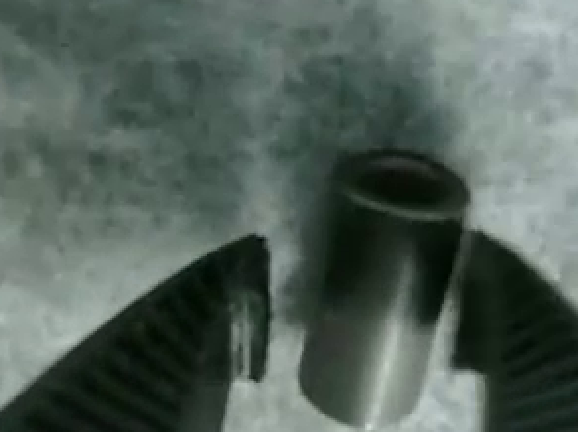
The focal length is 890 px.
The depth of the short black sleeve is 10.9 cm.
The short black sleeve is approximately 1.6 cm in width.
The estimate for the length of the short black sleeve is 3.7 cm.
